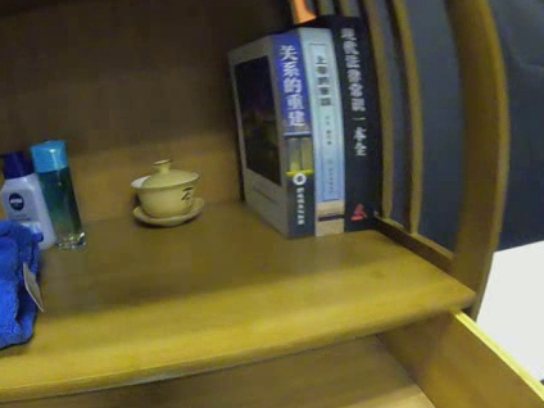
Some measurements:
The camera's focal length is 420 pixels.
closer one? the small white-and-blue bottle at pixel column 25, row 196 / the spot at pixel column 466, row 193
the spot at pixel column 466, row 193

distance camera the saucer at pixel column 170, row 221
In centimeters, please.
around 53.6 cm

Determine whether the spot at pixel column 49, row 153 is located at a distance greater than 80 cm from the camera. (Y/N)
N

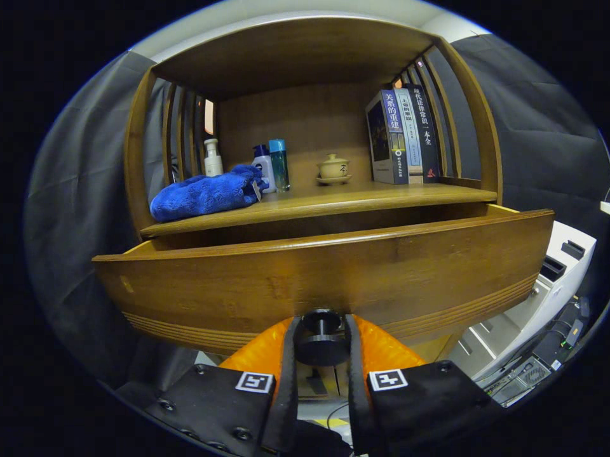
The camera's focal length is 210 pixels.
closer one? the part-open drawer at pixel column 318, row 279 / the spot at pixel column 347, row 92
the part-open drawer at pixel column 318, row 279

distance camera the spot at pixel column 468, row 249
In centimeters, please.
around 12.8 cm

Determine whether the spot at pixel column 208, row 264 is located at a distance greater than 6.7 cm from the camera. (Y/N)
Y

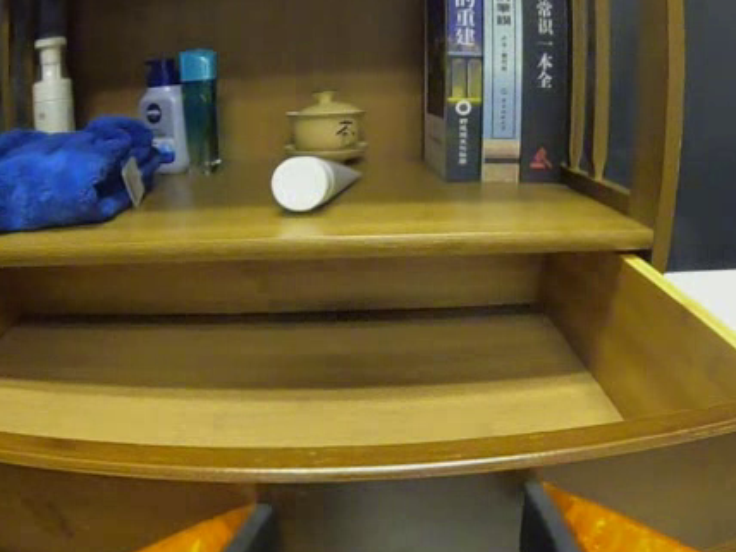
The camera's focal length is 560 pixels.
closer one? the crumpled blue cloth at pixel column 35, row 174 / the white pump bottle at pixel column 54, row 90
the crumpled blue cloth

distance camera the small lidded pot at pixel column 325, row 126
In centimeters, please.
around 55.0 cm

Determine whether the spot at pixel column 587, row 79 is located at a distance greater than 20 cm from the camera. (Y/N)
Y

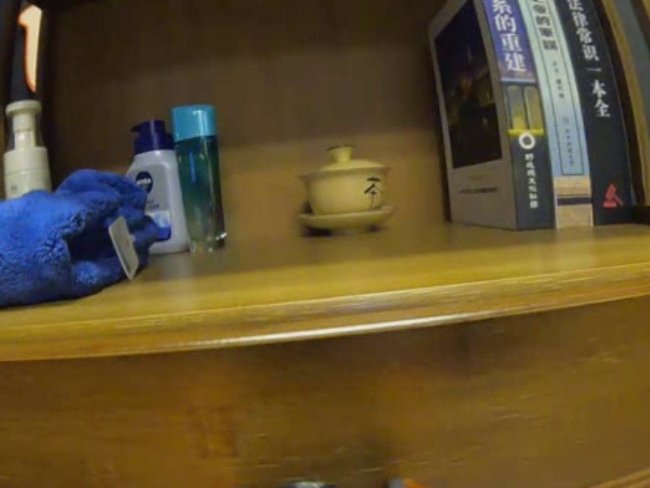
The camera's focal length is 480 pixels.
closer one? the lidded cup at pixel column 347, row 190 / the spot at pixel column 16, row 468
the spot at pixel column 16, row 468

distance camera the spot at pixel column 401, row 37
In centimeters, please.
around 53.1 cm

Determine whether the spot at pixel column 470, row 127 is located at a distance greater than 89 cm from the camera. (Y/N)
N

